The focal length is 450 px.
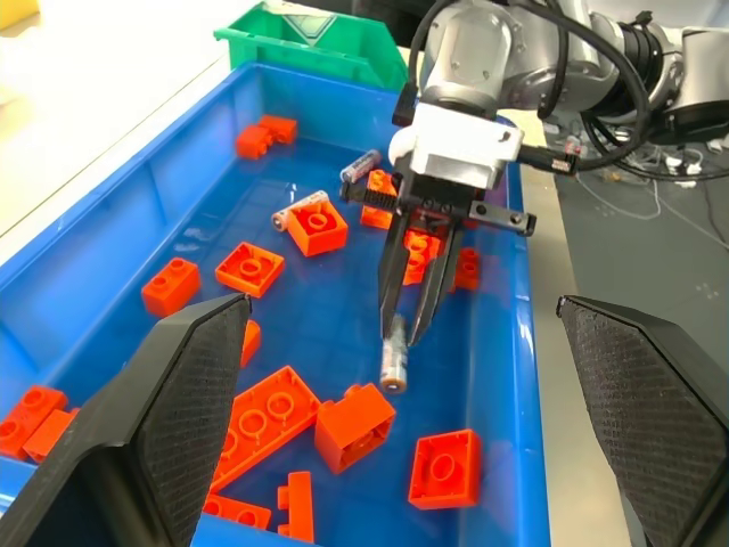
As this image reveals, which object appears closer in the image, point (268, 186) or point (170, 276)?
point (170, 276)

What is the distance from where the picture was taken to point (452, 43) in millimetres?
241

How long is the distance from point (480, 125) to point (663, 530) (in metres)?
0.169

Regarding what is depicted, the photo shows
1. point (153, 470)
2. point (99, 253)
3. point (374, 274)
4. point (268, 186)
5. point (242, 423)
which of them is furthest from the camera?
point (268, 186)

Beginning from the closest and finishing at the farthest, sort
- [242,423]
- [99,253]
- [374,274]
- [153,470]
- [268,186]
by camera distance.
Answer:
[153,470] < [242,423] < [99,253] < [374,274] < [268,186]

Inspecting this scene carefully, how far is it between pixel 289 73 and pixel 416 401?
0.937 feet

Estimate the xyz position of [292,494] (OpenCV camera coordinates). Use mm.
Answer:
(-28, 86, 176)

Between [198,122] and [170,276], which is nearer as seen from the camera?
[170,276]

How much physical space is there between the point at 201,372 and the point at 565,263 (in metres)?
0.281

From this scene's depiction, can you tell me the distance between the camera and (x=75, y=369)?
0.700 ft

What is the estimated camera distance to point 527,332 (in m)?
0.198

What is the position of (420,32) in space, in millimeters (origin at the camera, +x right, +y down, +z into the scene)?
(34, -147, 267)

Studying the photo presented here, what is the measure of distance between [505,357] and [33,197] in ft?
1.080

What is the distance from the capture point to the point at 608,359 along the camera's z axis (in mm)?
83

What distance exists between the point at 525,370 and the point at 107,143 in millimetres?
373

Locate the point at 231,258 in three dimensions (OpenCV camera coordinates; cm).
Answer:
(-7.8, -1.1, 26.5)

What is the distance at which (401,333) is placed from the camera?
248mm

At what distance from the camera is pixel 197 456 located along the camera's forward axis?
0.072 metres

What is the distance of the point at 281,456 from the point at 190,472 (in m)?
0.136

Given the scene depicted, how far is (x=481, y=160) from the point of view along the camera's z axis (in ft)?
0.659

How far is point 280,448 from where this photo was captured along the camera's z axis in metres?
0.199

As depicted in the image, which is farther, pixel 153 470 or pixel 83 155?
pixel 83 155

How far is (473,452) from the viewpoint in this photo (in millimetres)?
184
